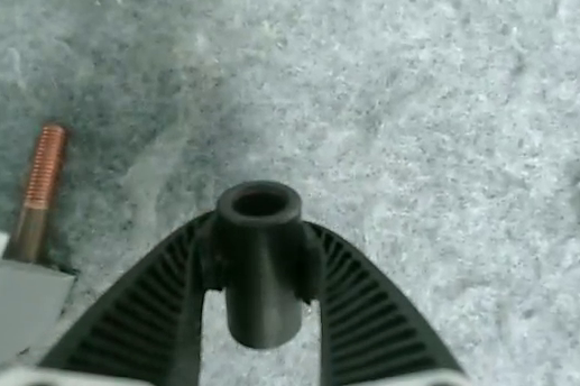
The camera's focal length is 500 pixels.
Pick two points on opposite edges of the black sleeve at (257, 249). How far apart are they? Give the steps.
Real size ≈ 4.0 cm
Edge pixels: (233, 187), (291, 337)
Apparent size = √((291 - 233)² + (337 - 187)²) = 161 px
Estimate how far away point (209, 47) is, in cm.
18.9
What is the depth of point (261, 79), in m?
0.189
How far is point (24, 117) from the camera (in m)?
0.177
